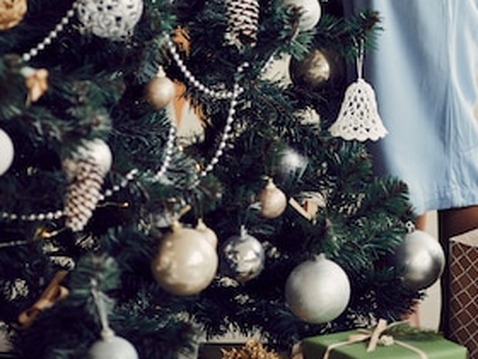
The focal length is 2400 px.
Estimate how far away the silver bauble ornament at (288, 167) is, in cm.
345.3
